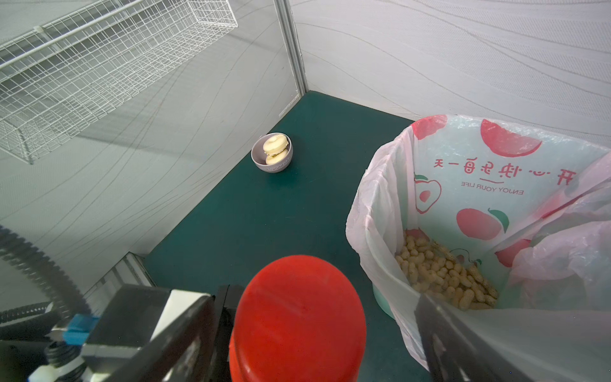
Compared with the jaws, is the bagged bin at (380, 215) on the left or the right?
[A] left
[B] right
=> B
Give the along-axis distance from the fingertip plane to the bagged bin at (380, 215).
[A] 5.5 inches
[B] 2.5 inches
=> A
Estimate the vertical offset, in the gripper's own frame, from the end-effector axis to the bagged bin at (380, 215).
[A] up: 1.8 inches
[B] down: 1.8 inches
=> B
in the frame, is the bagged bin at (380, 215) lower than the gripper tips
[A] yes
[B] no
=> B
